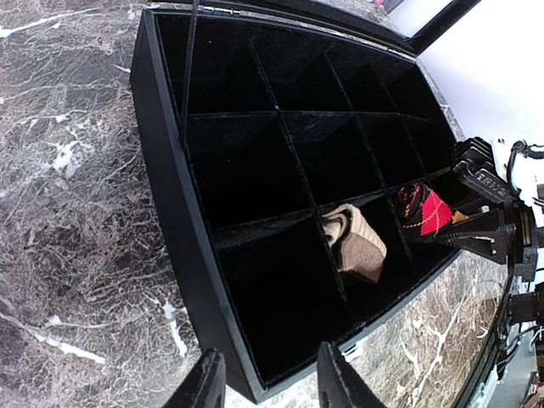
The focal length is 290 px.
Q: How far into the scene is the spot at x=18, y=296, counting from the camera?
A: Roughly 13.4 centimeters from the viewpoint.
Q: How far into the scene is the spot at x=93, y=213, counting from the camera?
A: Roughly 17.4 centimeters from the viewpoint.
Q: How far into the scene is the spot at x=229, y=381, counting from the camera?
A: Roughly 14.8 centimeters from the viewpoint.
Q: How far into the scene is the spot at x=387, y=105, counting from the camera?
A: Roughly 28.6 centimeters from the viewpoint.
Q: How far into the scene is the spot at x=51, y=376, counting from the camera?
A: Roughly 12.9 centimeters from the viewpoint.
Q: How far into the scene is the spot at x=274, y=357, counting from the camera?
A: Roughly 14.5 centimeters from the viewpoint.
